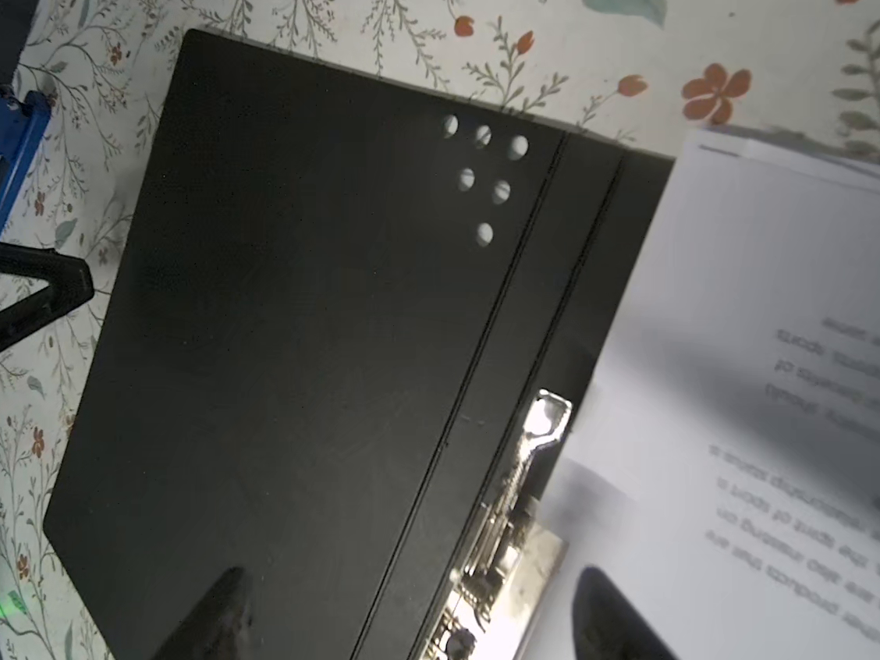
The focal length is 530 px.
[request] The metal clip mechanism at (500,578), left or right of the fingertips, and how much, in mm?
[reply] I'd say 29 mm to the right.
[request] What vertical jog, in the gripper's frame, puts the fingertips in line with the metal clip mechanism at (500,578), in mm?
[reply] In gripper coordinates, the vertical correction needed to align with the metal clip mechanism at (500,578) is 61 mm down.
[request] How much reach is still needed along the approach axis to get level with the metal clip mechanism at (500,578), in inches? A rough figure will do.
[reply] The metal clip mechanism at (500,578) is 2 in ahead.
